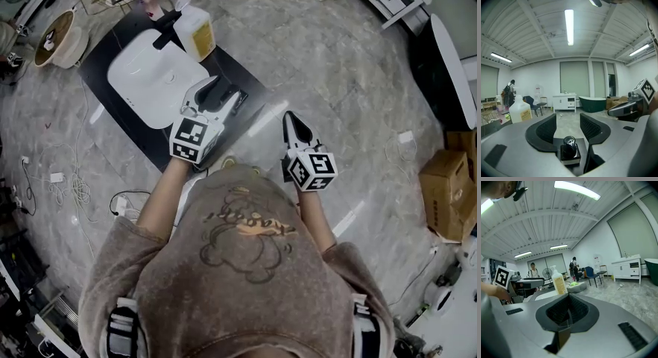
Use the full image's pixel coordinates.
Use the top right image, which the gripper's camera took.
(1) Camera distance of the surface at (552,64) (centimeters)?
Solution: ~276.0cm
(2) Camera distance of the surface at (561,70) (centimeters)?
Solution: ~283.8cm
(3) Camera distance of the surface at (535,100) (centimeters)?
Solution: ~240.5cm
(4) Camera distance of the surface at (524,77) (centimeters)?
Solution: ~270.3cm
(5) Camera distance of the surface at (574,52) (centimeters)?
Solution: ~250.4cm
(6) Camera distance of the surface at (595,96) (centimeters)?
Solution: ~277.9cm
